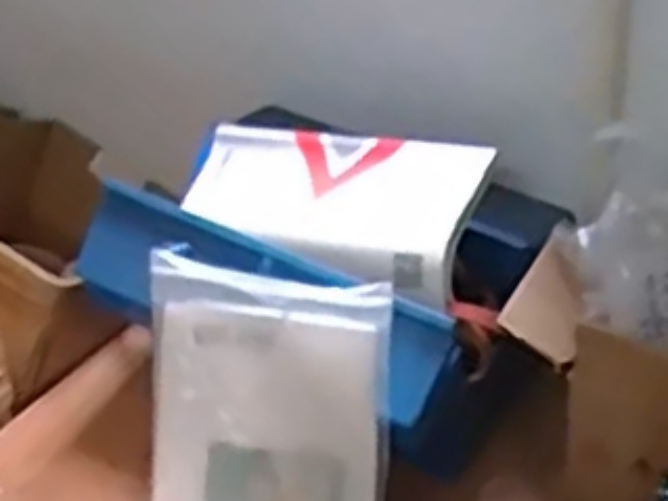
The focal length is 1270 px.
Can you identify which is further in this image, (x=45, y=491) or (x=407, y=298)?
(x=45, y=491)

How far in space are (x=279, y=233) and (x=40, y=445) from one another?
0.974 feet

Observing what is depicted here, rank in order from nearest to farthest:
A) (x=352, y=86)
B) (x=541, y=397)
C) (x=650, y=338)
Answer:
(x=650, y=338) < (x=541, y=397) < (x=352, y=86)

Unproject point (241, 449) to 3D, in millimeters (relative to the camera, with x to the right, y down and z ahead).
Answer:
(-70, 152, 974)

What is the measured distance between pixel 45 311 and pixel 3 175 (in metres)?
0.307

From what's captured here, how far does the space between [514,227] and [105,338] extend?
427mm

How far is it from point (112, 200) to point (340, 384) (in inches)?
11.23

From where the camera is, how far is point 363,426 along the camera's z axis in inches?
37.26

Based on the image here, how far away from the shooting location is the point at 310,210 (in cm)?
107.4

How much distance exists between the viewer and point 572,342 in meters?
0.932

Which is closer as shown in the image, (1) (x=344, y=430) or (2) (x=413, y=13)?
(1) (x=344, y=430)

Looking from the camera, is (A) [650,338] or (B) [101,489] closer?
(A) [650,338]

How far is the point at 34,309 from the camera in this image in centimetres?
116.3

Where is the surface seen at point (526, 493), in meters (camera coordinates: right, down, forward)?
(0.164, 0.207, 1.065)

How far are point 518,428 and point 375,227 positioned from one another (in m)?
0.222

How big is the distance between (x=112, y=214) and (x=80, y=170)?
1.251 ft

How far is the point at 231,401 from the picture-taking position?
0.988 meters

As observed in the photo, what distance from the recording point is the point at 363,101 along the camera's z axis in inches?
47.79

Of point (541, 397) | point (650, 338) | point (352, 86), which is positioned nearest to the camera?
point (650, 338)

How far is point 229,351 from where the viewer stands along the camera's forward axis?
0.992 meters

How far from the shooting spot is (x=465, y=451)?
3.597 ft

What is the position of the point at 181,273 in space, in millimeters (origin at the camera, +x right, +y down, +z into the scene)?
(-116, 18, 992)

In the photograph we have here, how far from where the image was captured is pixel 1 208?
1.432 m
